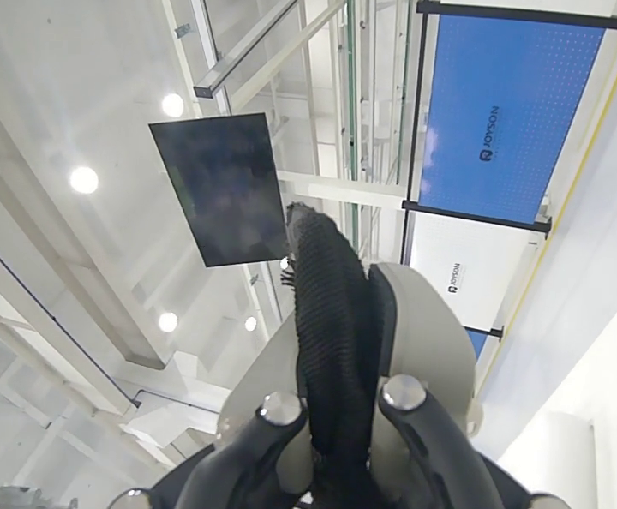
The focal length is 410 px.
Input: Report the depth value at the spot at pixel (492, 303). Spell it out.
Output: Three hundred eighty-six centimetres.
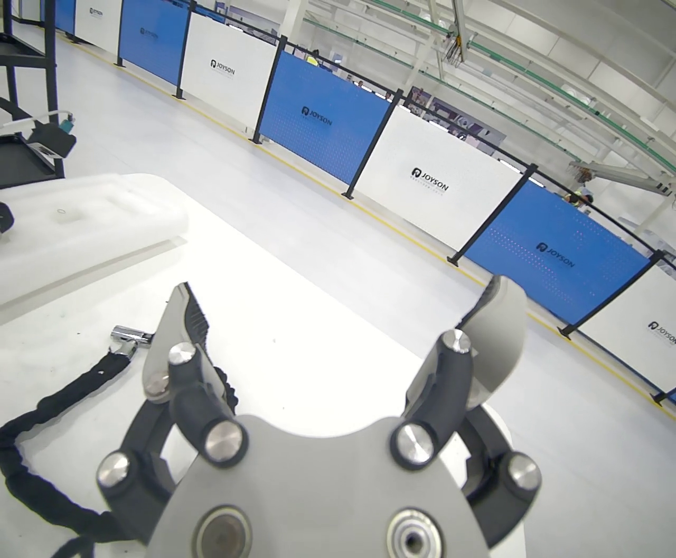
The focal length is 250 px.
Input: Report the depth value at the spot at pixel (494, 111). Spell it out.
Output: Four hundred twelve centimetres.
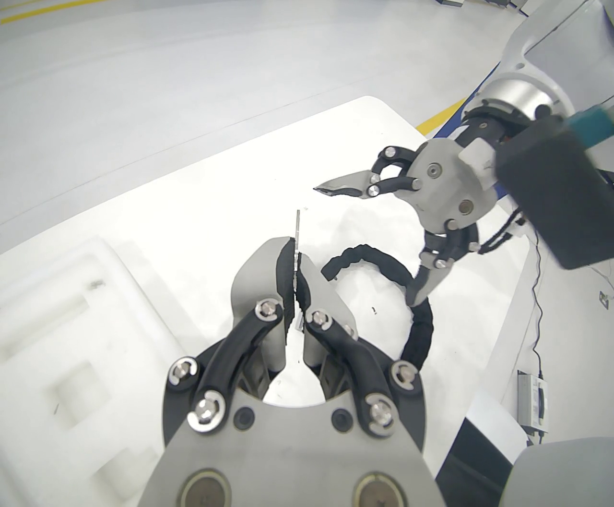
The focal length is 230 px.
Input: Report the depth value at the spot at pixel (187, 37). Spell it out.
Output: One hundred fifty-six centimetres.
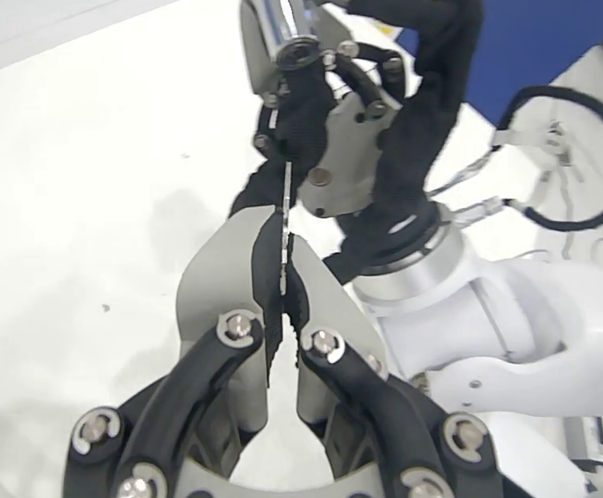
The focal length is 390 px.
Input: Report the depth value at the spot at pixel (116, 339). Spell it out.
Output: Twenty-nine centimetres.
